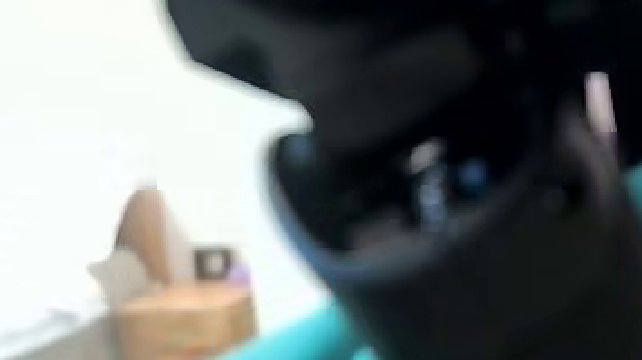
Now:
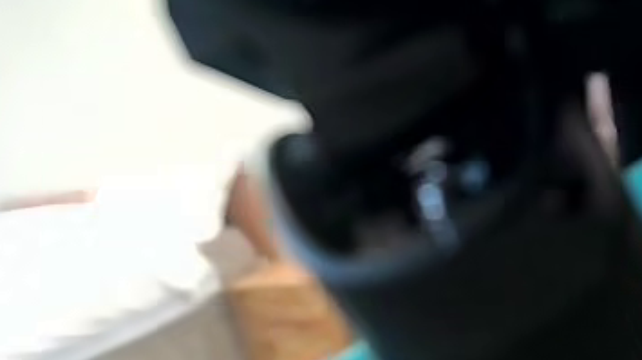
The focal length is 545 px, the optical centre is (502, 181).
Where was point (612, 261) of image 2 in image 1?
on the gripper
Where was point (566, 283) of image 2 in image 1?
on the gripper
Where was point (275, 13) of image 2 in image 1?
on the gripper
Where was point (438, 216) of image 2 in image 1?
on the gripper
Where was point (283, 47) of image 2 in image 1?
on the gripper
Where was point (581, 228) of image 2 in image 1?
on the gripper
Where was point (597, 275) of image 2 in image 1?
on the gripper
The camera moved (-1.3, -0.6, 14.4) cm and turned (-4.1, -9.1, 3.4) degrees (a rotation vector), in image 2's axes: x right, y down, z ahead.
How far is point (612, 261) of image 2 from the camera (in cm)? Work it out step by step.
Same point in image 1: it moves with the camera, so can't triangulate
Depth by eye ≈ 6.3 cm
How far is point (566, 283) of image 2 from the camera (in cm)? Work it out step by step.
Same point in image 1: it moves with the camera, so can't triangulate
Depth by eye ≈ 6.2 cm
